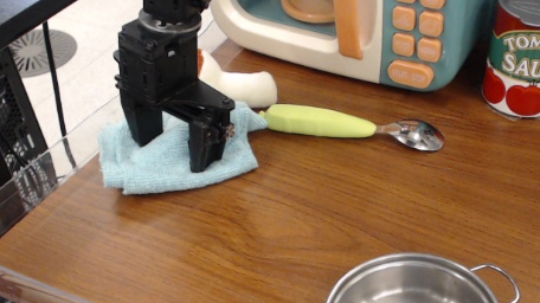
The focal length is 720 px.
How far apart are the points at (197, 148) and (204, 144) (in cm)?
0.8
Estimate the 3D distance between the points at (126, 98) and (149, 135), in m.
0.041
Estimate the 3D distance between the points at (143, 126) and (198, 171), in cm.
6.0
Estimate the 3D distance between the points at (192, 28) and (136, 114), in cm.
9.4
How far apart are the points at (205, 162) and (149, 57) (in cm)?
10.0
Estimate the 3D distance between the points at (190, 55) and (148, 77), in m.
0.037
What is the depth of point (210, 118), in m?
0.498
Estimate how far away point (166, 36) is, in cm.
45.9
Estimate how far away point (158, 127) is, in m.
0.559
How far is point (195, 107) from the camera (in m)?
0.513
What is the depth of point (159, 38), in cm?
45.5
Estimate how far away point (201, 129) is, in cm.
49.7
